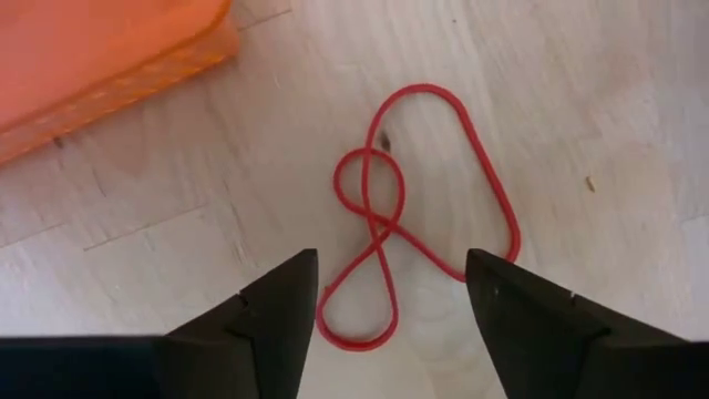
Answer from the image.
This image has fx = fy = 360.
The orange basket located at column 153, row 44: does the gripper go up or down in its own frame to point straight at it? up
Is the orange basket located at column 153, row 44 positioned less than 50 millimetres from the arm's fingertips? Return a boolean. false
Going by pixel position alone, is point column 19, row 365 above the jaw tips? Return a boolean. false
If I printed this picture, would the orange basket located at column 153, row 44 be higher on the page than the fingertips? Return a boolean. true
